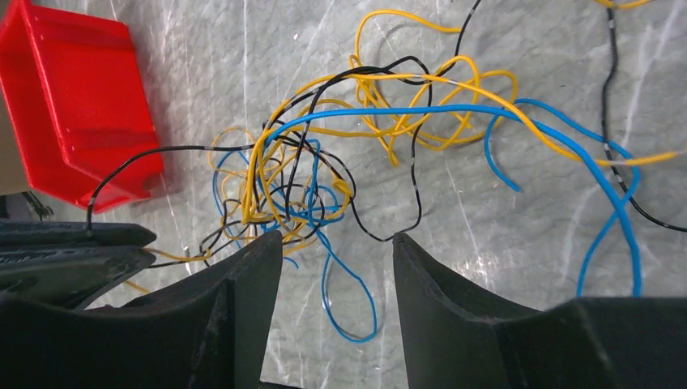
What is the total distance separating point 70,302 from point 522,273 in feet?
0.653

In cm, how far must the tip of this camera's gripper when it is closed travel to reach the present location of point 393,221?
6.8

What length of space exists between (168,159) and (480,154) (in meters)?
0.291

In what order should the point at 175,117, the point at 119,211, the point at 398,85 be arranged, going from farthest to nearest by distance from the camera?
1. the point at 119,211
2. the point at 175,117
3. the point at 398,85

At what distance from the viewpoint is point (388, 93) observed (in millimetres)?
196

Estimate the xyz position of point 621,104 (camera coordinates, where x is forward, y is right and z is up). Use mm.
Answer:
(140, 109, 36)

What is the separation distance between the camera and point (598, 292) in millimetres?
156

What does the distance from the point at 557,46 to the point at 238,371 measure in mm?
170

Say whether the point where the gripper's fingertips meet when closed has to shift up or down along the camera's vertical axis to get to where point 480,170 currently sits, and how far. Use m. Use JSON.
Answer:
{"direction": "up", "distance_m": 0.030}

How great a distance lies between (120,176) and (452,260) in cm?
28.7

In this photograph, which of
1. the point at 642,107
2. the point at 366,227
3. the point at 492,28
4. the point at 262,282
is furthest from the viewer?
the point at 366,227

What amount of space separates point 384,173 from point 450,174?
0.129 ft

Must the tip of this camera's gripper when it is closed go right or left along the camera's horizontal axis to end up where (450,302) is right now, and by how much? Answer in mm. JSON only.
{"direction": "right", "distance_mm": 26}

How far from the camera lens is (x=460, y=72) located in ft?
0.565

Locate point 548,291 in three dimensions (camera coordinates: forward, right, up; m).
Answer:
(0.168, 0.095, -0.047)

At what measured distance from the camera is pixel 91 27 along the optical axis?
303 millimetres

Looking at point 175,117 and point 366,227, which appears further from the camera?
point 175,117

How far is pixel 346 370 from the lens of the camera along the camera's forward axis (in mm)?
254

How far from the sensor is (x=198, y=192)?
1.048 feet

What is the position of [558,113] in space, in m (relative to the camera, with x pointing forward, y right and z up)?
(0.151, 0.090, 0.035)

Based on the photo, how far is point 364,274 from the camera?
0.229 m

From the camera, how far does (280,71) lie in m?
0.237

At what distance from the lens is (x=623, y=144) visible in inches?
5.58

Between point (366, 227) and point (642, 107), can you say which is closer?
point (642, 107)

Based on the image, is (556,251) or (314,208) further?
(314,208)

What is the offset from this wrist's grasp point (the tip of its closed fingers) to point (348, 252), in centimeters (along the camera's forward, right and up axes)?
(8.4, 0.5, -2.1)

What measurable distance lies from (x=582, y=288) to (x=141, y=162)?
34.9 cm
